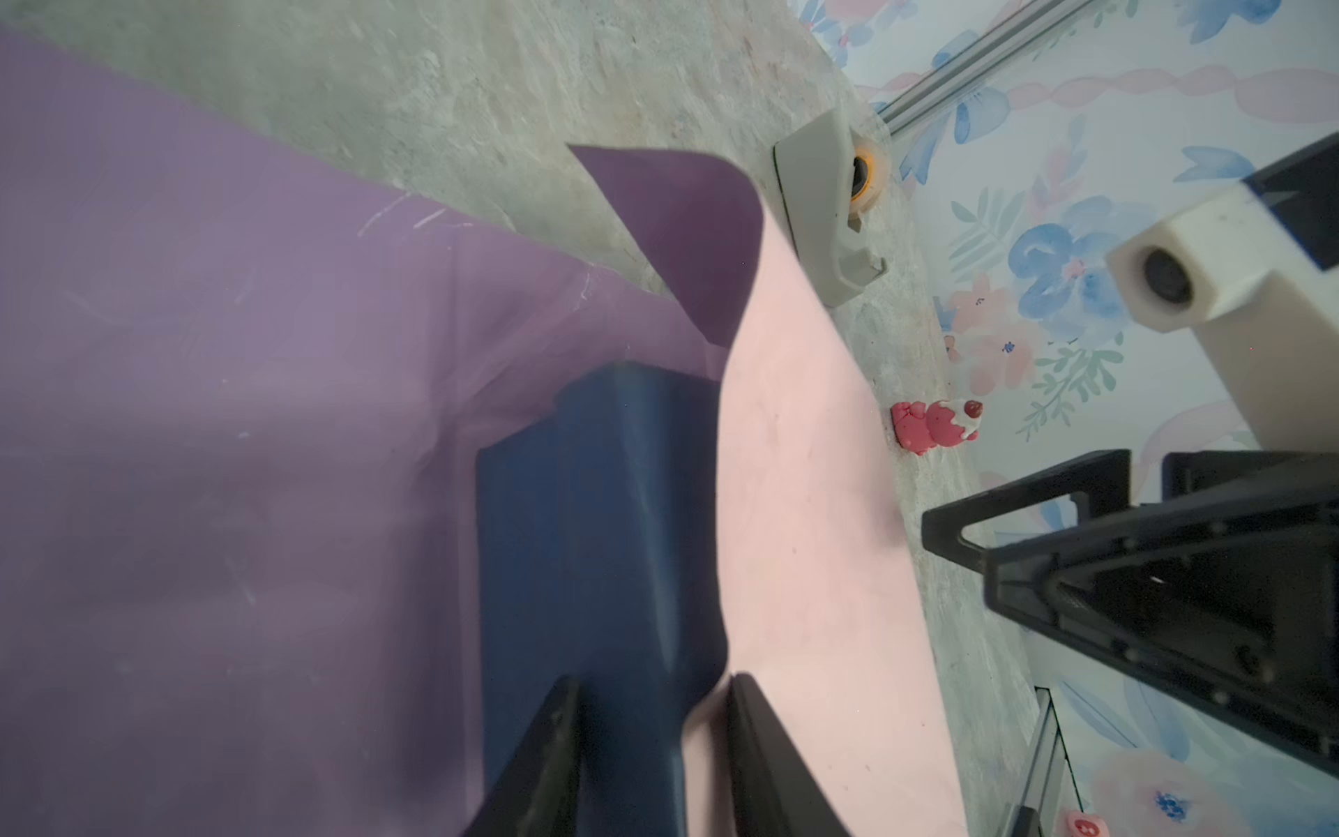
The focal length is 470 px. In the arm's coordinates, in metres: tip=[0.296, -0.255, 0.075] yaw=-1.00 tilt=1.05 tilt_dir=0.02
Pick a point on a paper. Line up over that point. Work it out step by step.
Paper: pixel (798, 507)
Spot straight below the gripper: (660, 691)
Offset right in the image ≈ 0.037 m
Offset up in the image ≈ 0.038 m
Image right, in the arm's axes = (cos(yaw), sin(yaw)) = (cos(-1.00), sin(-1.00)) = (0.540, -0.841)
Image up, in the arm's axes = (-sin(yaw), cos(yaw)) = (0.841, 0.540)
Move = offset right × image right + offset up × image up = 0.037 × (0.540, -0.841) + 0.038 × (0.841, 0.540) = (0.052, -0.011) m
New position = tip + move = (0.296, -0.255) + (0.052, -0.011) = (0.348, -0.266) m
Distance to move = √(0.052² + (-0.011)²) = 0.053 m
Already lined up (within 0.02 m)? 0.053 ≥ 0.02, so no
